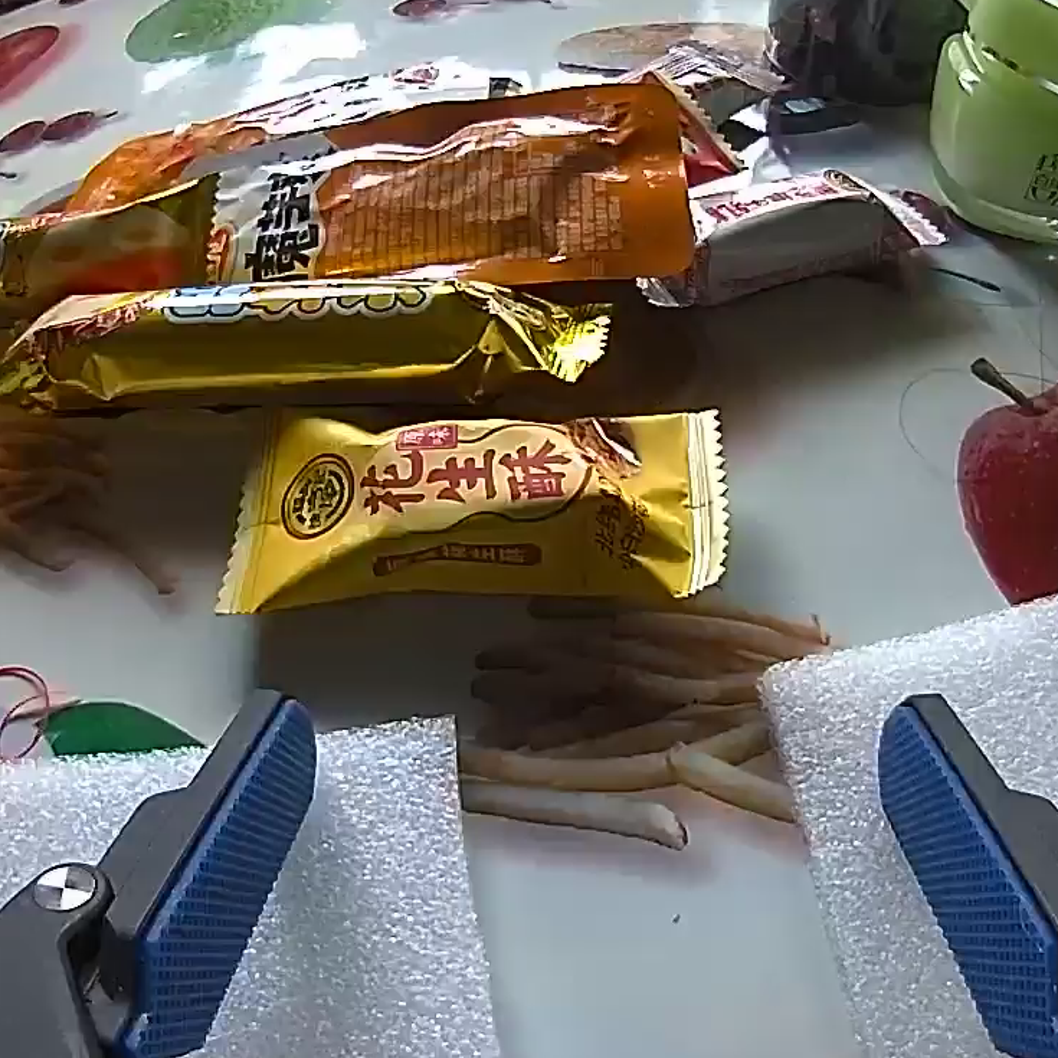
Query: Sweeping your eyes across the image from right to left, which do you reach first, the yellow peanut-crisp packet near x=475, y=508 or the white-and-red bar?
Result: the white-and-red bar
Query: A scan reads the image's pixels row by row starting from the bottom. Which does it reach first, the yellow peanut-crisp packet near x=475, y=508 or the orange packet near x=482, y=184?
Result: the yellow peanut-crisp packet
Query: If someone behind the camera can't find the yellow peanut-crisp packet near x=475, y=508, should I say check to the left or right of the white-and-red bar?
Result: left
